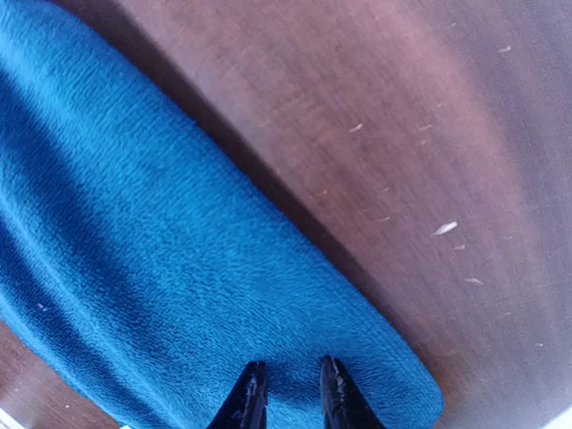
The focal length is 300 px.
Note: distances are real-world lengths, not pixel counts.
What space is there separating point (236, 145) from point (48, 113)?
5.2 centimetres

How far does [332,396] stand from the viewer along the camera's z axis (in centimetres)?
7.2

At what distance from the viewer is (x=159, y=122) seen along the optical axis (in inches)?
2.40

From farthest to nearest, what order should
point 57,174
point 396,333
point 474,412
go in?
1. point 474,412
2. point 396,333
3. point 57,174

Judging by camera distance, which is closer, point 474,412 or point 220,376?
point 220,376

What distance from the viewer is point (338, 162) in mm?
67

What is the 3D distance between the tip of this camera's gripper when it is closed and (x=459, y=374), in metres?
0.07

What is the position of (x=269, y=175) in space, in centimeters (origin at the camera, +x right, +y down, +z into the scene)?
(-0.5, -0.8, 6.8)

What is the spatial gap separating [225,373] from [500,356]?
4.37 inches

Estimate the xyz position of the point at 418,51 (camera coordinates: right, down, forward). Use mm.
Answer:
(29, -36, 57)

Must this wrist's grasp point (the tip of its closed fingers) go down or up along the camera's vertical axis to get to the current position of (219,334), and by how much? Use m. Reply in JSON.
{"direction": "up", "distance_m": 0.019}

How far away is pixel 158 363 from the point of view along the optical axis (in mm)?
88

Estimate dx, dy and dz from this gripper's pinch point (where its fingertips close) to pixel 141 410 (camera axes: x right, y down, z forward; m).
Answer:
(-0.067, 0.033, 0.010)

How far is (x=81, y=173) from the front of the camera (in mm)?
65

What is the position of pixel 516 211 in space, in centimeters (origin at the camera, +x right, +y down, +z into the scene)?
(6.6, 0.0, 7.2)

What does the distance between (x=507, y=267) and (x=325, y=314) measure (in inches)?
2.40

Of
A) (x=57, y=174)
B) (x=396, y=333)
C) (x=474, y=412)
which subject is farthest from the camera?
(x=474, y=412)

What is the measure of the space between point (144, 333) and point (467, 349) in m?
0.12

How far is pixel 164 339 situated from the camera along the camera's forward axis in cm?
8.4

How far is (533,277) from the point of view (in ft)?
0.27

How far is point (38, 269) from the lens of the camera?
2.97 inches

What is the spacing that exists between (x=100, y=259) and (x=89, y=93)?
4.5 centimetres

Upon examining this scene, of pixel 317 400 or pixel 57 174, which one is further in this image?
pixel 317 400

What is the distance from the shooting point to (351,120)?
0.06 metres

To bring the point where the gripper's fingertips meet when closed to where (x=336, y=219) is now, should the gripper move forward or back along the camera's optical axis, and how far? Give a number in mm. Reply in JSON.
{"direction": "back", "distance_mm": 20}

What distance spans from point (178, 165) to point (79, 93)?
32 mm

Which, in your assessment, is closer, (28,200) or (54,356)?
(28,200)
